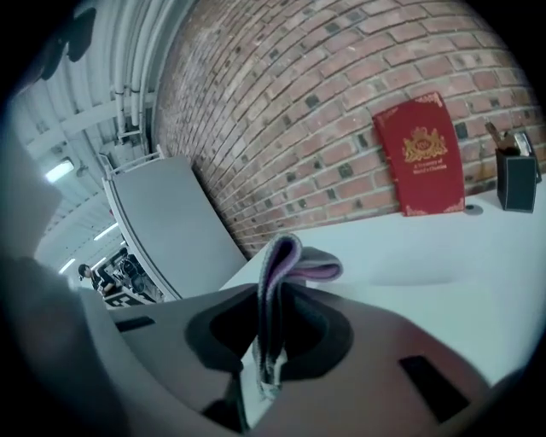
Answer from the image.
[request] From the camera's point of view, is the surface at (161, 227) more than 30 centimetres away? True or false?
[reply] True
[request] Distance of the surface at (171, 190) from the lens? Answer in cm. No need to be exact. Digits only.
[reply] 65
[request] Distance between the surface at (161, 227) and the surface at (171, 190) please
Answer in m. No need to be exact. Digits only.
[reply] 0.23
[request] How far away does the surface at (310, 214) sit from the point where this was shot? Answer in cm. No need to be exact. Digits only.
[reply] 51
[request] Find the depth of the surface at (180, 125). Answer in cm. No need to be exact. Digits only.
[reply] 73
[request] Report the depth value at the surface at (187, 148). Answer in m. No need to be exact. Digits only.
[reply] 0.81
